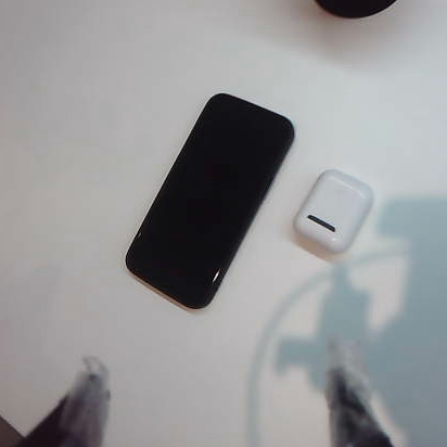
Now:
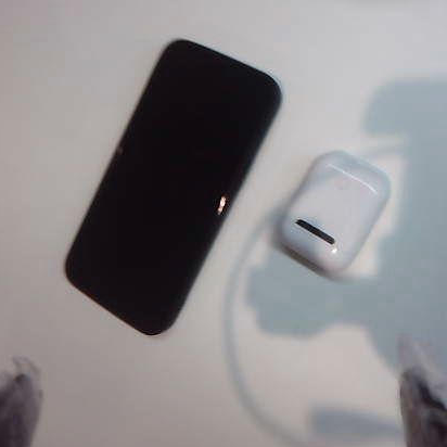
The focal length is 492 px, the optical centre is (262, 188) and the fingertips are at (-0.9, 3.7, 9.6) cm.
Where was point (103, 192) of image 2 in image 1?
[162, 199]
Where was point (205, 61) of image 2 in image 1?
[241, 108]
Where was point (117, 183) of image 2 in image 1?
[173, 193]
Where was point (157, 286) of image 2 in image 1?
[202, 270]
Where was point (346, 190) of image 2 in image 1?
[342, 194]
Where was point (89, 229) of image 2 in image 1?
[150, 228]
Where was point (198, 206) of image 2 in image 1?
[233, 211]
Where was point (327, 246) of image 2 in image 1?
[330, 233]
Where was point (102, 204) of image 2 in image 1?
[161, 208]
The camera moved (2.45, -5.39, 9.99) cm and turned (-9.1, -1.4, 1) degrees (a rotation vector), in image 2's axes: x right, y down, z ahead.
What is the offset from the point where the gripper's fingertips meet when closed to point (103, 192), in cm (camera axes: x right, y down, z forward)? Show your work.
Same point in image 1: (162, 199)
Lens distortion: small
Without the rotation = (162, 199) rotated by (9.1, 1.4, -1) degrees = (173, 122)
Parallax in x = 173 − 103 = 70 px
Pixels from centre = 173 − 262 = -89 px
Depth = (focal length × move right − pixels from centre × move ahead) / parallax = (492 × 2.45 − (-89) × 9.99) / 70 = (1205.4 − (-889.11)) / 70 = 2094.51 / 70 = 29.9 cm
Right of the camera = (x − centre x) × depth / focal length = (103 − 262) × 29.9 / 492 = -9.7 cm
Down from the camera = (y − centre y) × depth / focal length = (192 − 188) × 29.9 / 492 = 0.2 cm
From the fingertips = (right, down, depth) − fingertips = (-9.7, 0.2, 29.9) − (-0.9, 3.7, 9.6) = (-8.8, -3.5, 20.3) cm
Would closing now pinch that exact spot? no
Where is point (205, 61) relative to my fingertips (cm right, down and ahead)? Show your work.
Same point in image 1: (241, 108)
Lens distortion: small
Without the rotation = (241, 108) rotated by (9.1, 1.4, -1) degrees = (250, 25)
Parallax in x = 250 − 205 = 45 px
Pixels from centre = 250 − 262 = -12 px
Depth = (focal length × move right − pixels from centre × move ahead) / parallax = (492 × 2.45 − (-12) × 9.99) / 45 = (1205.4 − (-119.88)) / 45 = 1325.28 / 45 = 29.5 cm
Right of the camera = (x − centre x) × depth / focal length = (205 − 262) × 29.5 / 492 = -3.4 cm
Down from the camera = (y − centre y) × depth / focal length = (61 − 188) × 29.5 / 492 = -7.6 cm
From the fingertips = (right, down, depth) − fingertips = (-3.4, -7.6, 29.5) − (-0.9, 3.7, 9.6) = (-2.5, -11.3, 19.9) cm
Would closing now pinch that exact spot? no
